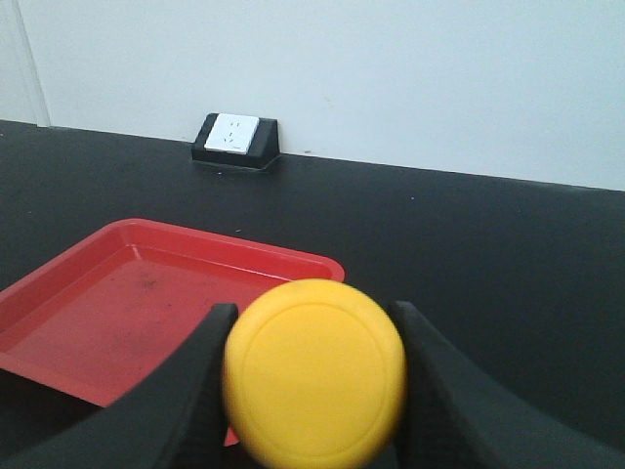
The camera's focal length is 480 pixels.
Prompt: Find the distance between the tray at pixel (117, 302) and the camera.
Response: 547mm

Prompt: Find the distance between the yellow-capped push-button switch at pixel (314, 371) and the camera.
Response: 97mm

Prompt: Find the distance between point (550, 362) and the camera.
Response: 467mm

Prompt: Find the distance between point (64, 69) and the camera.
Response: 1040mm

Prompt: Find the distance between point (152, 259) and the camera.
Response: 623mm

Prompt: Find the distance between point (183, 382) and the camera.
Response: 81mm

